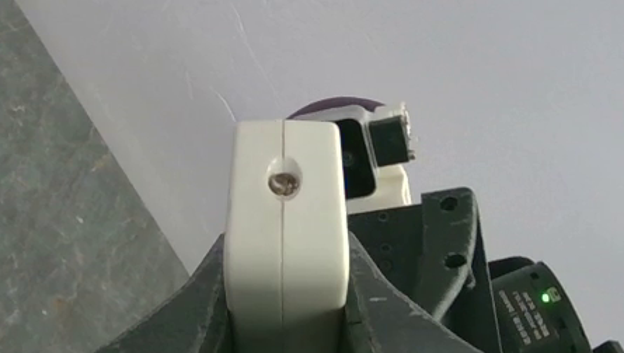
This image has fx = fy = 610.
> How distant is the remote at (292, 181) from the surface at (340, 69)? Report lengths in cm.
70.7 cm
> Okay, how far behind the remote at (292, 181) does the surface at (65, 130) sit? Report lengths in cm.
64.7 cm
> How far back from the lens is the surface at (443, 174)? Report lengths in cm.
81.0 cm
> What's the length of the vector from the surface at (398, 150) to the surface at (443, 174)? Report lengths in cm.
53.3 cm
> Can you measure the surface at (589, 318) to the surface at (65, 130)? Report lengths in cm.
73.2 cm
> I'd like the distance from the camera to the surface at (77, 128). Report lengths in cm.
78.6 cm
